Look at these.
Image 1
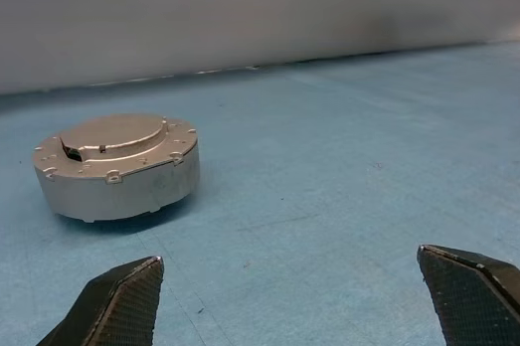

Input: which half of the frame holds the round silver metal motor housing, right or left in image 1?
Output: left
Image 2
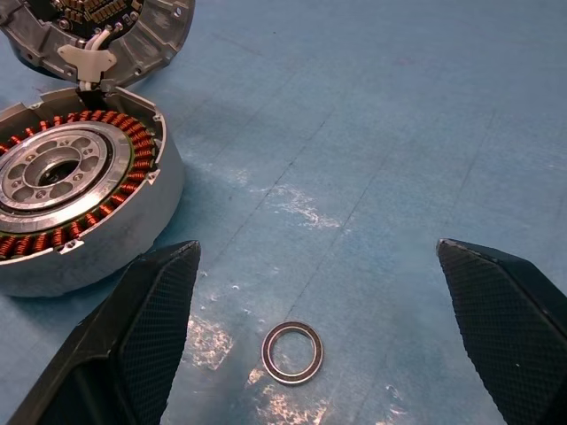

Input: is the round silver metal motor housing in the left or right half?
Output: left
